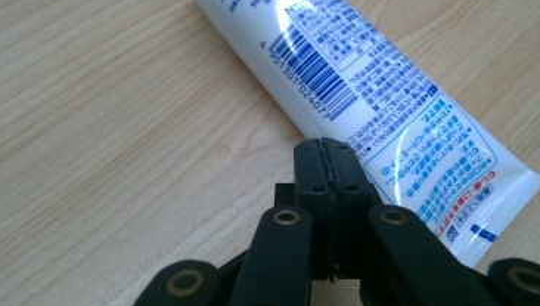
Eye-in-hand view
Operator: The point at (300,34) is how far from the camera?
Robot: approx. 10.1 centimeters
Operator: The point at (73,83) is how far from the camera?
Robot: approx. 13.2 centimeters
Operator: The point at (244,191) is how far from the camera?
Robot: approx. 11.6 centimeters
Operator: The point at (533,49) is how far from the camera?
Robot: approx. 13.7 centimeters
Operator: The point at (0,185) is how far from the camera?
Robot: approx. 11.8 centimeters
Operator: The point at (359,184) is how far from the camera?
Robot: approx. 7.6 centimeters
